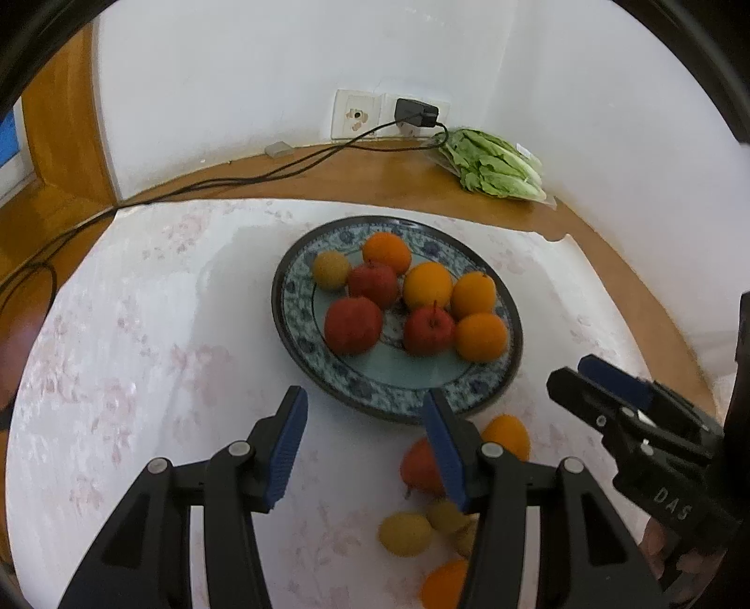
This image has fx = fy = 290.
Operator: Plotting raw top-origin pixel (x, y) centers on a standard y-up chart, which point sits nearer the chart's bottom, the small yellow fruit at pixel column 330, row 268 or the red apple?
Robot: the small yellow fruit
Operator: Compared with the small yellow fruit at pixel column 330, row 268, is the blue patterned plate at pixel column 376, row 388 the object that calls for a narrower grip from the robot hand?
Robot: no
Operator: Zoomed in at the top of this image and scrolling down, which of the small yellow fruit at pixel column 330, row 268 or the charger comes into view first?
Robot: the charger
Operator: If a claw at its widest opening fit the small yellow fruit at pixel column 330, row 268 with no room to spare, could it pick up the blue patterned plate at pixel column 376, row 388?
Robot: no
